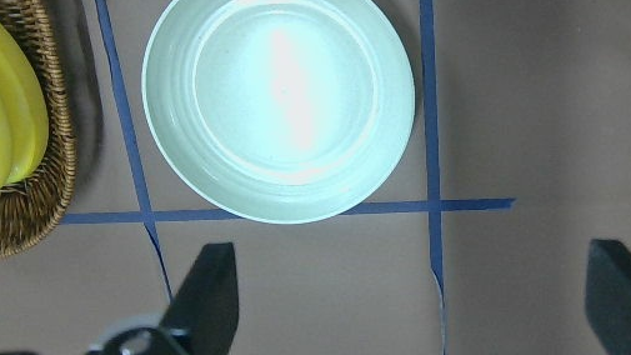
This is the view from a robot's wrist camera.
Operator: State the distance between the gripper fingertips and the plate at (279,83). Tell me briefly.
Robot: Looks like 11.4 inches.
